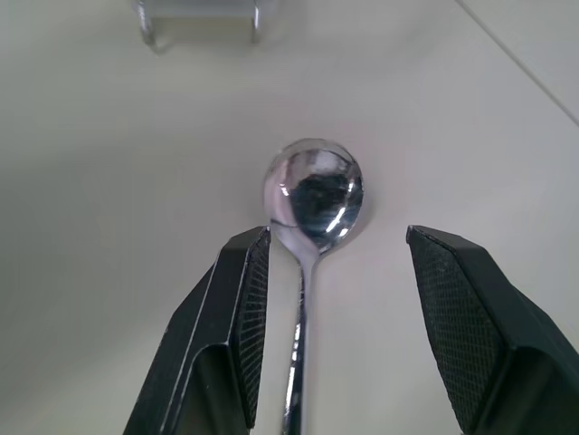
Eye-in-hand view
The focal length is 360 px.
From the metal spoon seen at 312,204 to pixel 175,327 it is 97 millimeters.
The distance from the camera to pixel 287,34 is 200 millimeters.
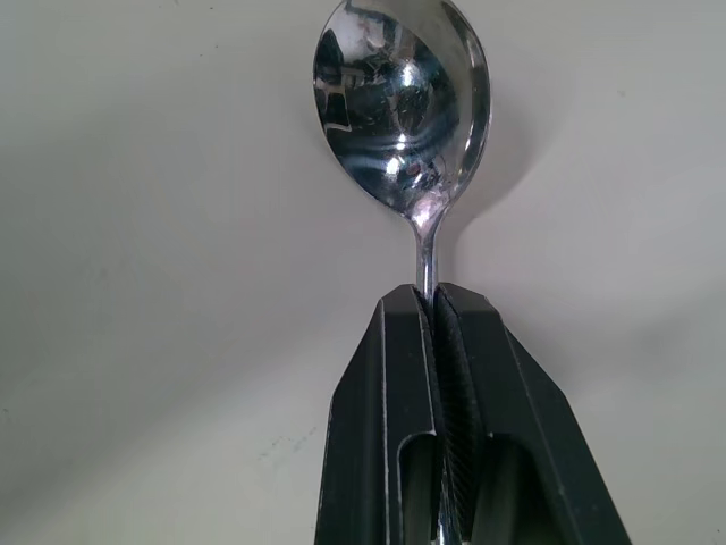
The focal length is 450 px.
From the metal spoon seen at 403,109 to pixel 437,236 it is 30 millimeters.
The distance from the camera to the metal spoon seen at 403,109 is 100 millimeters.
